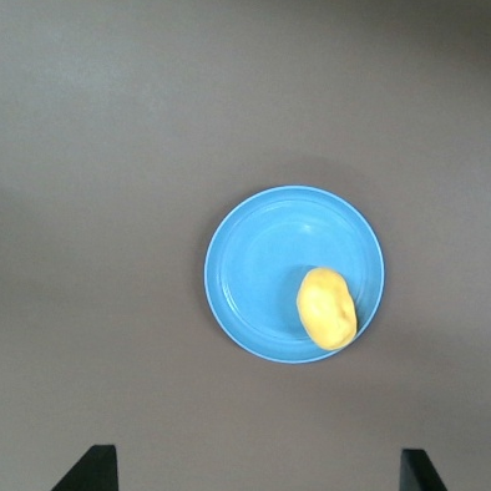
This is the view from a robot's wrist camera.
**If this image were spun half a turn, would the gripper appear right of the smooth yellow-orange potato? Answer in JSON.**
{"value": "yes"}

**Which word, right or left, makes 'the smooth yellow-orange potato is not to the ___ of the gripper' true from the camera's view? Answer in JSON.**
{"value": "left"}

